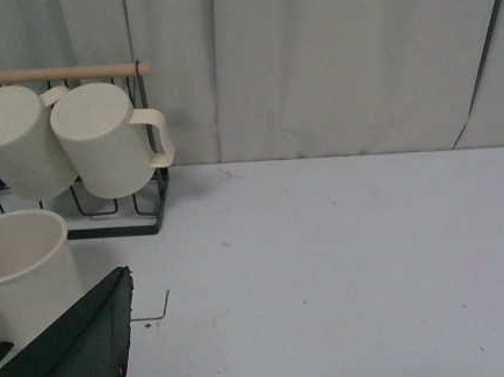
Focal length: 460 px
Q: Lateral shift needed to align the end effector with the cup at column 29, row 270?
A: Seen from the wrist camera, the cup at column 29, row 270 is offset from the fingertips by 189 mm left.
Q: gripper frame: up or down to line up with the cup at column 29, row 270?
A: To aim directly at the cup at column 29, row 270, the end effector must shift, in its own frame, down.
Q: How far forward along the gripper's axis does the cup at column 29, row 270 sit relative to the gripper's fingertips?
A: Counting only the direction the gripper points, the cup at column 29, row 270 is ahead of the jaw tips by 189 mm.
